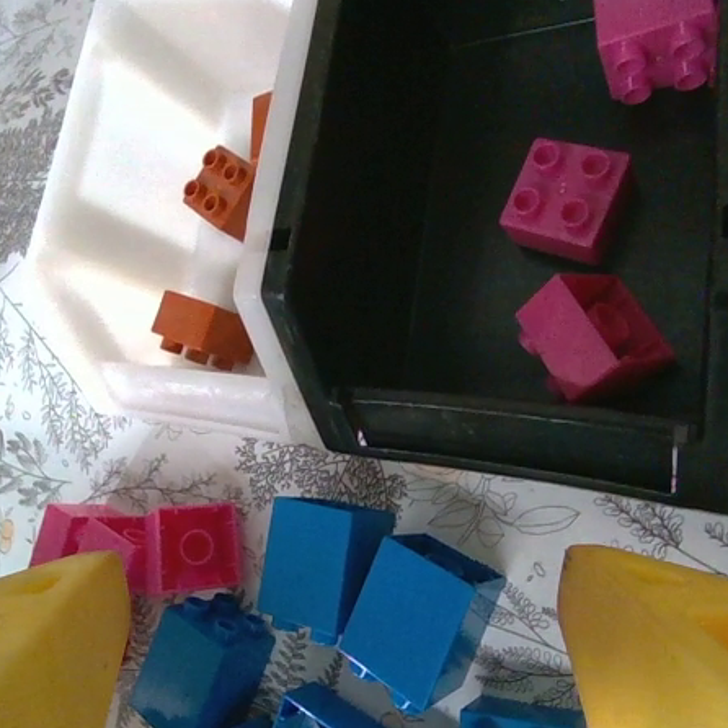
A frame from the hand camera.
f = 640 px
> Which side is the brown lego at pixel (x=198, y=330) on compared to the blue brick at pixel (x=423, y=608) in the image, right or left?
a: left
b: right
a
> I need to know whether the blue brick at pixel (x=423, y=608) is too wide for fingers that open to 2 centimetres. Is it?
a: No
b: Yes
b
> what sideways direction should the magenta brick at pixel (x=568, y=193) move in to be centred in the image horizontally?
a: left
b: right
a
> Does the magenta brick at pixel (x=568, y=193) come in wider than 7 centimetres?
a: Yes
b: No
b
